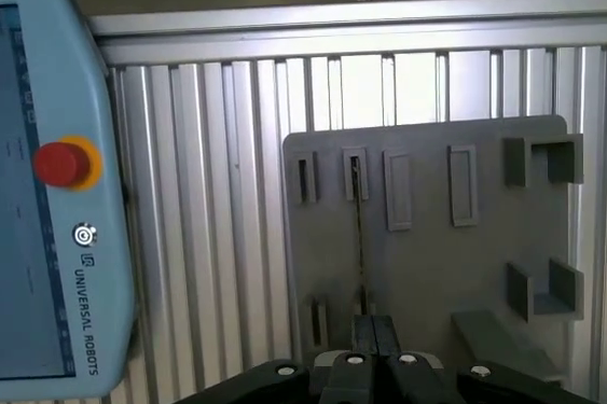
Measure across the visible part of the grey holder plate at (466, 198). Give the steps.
True size ≈ 20.9 cm
Edges: (289, 251), (567, 235)
Apparent size = √((567 − 289)² + (251 − 235)²) = 278 px
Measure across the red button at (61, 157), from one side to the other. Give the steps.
True size ≈ 2.8 cm
Edges: (61, 142), (61, 186)
Apparent size = 186 − 142 = 44 px
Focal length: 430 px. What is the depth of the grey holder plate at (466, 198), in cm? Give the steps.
Distance from the camera = focal length × true size / apparent size = 430 × 20.9 / 278 = 32.3 cm
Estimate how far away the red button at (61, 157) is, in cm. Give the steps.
Distance from the camera = focal length × true size / apparent size = 430 × 2.8 / 44 = 27.4 cm
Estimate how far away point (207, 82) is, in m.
0.316
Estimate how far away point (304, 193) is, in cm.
29.8
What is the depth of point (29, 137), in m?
0.284
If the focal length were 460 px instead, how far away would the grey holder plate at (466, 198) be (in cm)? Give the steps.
Distance from the camera = focal length × true size / apparent size = 460 × 20.9 / 278 = 34.6 cm
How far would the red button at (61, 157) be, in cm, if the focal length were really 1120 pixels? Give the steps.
Distance from the camera = focal length × true size / apparent size = 1120 × 2.8 / 44 = 71.3 cm
